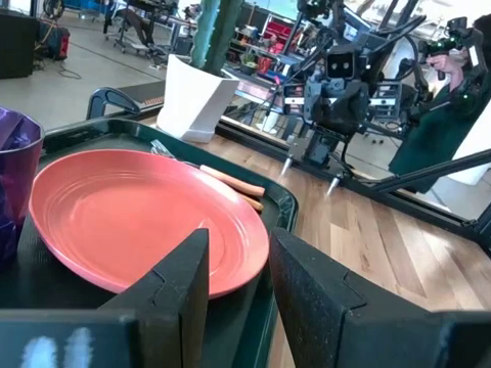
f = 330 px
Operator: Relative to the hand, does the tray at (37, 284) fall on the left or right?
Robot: It's left for the tray at (37, 284).
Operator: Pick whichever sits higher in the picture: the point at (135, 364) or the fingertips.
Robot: In the picture, the fingertips appear higher than the point at (135, 364).
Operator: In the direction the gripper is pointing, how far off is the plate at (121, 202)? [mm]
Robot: 262 mm or so.
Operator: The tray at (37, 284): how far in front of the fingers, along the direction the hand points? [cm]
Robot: That'd be 12 cm.
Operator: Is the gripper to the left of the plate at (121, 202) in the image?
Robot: No.
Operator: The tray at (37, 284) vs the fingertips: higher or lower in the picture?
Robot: The tray at (37, 284) is lower in the picture.
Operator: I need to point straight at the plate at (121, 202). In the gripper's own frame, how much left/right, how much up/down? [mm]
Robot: The gripper should go 119 mm left and 95 mm down.
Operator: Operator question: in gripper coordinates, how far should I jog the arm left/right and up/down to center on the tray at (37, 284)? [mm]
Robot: The in-plane displacement from the gripper axis to the tray at (37, 284) amounts to 152 mm left and 109 mm down.
